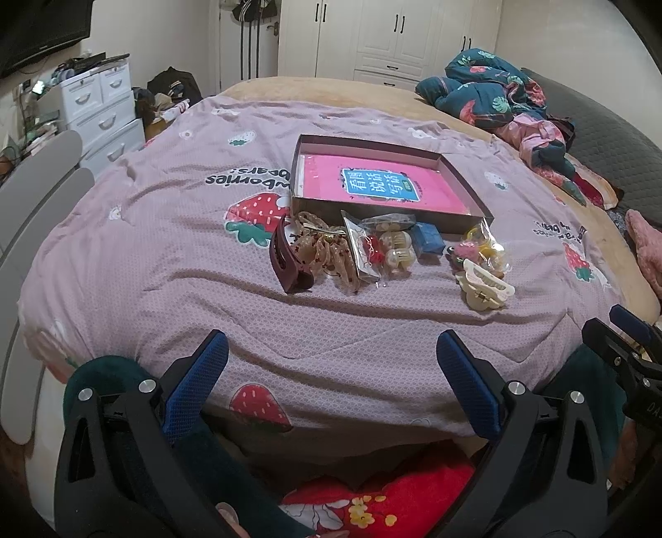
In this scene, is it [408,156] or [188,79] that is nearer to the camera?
[408,156]

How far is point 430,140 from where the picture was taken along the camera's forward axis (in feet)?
1.953

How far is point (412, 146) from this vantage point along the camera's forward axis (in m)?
0.541

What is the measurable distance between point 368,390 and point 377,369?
21 mm

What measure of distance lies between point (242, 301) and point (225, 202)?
0.169 m

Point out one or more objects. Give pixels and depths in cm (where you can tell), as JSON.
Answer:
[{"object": "shallow brown box", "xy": [464, 182], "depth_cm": 41.2}, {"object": "brown dotted scrunchie", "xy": [326, 248], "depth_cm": 25.7}, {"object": "clear bag", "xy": [480, 250]}, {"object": "small blue box", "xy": [428, 238], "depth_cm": 28.7}]

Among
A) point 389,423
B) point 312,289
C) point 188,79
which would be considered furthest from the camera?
point 188,79

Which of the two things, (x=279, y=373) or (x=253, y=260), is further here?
(x=253, y=260)

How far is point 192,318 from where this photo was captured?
0.208m

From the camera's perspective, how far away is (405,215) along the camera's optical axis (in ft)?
0.932

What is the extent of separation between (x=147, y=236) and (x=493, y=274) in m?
0.455

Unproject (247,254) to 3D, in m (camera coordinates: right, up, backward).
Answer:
(-0.090, 0.010, -0.267)

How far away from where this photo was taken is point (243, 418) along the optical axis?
18.7 cm

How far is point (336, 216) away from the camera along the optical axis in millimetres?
312

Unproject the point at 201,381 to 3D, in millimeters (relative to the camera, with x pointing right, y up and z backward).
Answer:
(-50, -46, -83)

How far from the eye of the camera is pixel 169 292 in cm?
22.2

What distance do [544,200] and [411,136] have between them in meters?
0.409

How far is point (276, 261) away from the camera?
0.850ft
